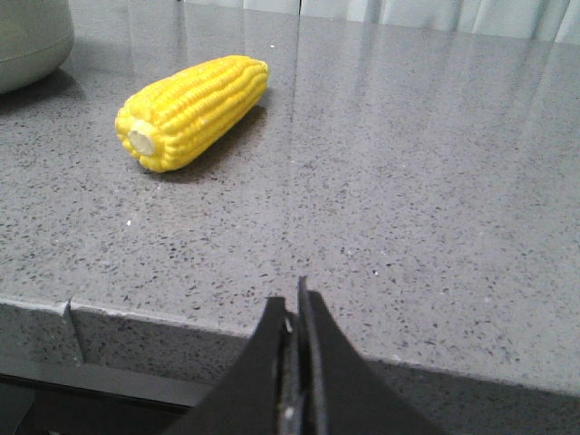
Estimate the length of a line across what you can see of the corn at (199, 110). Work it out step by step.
Physical size ≈ 4.7 cm
Endpoints: (172, 76), (220, 136)
Size in pixels = √((220 − 172)² + (136 − 76)²) = 77 px
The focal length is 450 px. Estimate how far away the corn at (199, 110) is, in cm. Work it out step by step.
Distance from the camera = focal length × physical size ÷ size in pixels = 450 × 4.7 ÷ 77 = 27.5 cm
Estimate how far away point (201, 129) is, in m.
0.27
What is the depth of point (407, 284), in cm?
21.0
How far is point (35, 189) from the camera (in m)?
0.25
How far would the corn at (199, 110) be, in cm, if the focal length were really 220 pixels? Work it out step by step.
Distance from the camera = focal length × physical size ÷ size in pixels = 220 × 4.7 ÷ 77 = 13.4 cm
